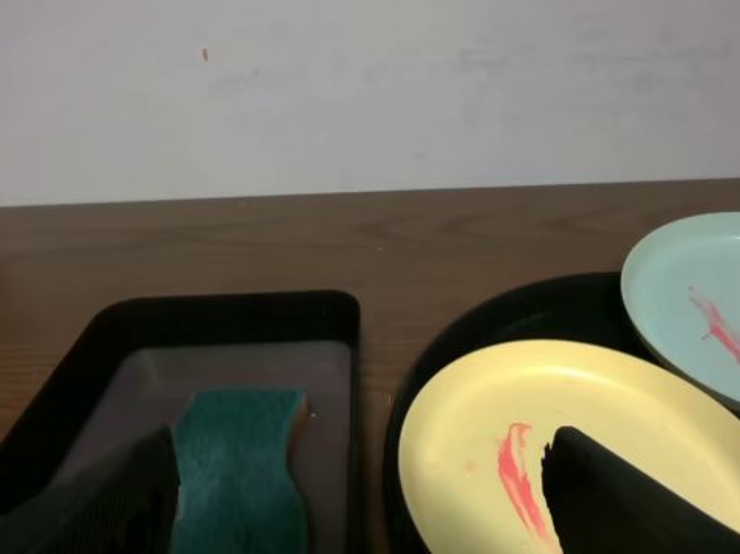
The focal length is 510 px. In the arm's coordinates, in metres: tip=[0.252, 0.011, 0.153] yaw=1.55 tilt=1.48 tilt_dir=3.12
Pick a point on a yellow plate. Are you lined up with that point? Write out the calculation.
Yellow plate: pixel (561, 390)
Where the gripper would land if lowered straight down: below the image
Gap right in the image ≈ 0.119 m
Gap up in the image ≈ 0.168 m
Image right, in the arm's axes = (cos(yaw), sin(yaw)) = (cos(1.55), sin(1.55)) = (0.021, 1.000)
Image up, in the arm's axes = (-sin(yaw), cos(yaw)) = (-1.000, 0.021)
Move = gap right × image right + gap up × image up = 0.119 × (0.021, 1.000) + 0.168 × (-1.000, 0.021) = (-0.166, 0.123) m
Target = tip + move = (0.252, 0.011) + (-0.166, 0.123) = (0.086, 0.134) m
Length of the move = √((-0.166)² + 0.123²) = 0.207 m
Lined up (within 0.02 m)? 0.207 ≥ 0.02, so no
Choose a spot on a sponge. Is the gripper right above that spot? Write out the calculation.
Sponge: pixel (238, 461)
Where the gripper would land if lowered straight down: below the image
Gap right in the image ≈ -0.068 m
Gap up in the image ≈ 0.107 m
Image right, in the arm's axes = (cos(yaw), sin(yaw)) = (cos(1.55), sin(1.55)) = (0.021, 1.000)
Image up, in the arm's axes = (-sin(yaw), cos(yaw)) = (-1.000, 0.021)
Move = gap right × image right + gap up × image up = -0.068 × (0.021, 1.000) + 0.107 × (-1.000, 0.021) = (-0.108, -0.066) m
Target = tip + move = (0.252, 0.011) + (-0.108, -0.066) = (0.144, -0.055) m
Length of the move = √((-0.108)² + (-0.066)²) = 0.127 m
Lined up (within 0.02 m)? 0.127 ≥ 0.02, so no
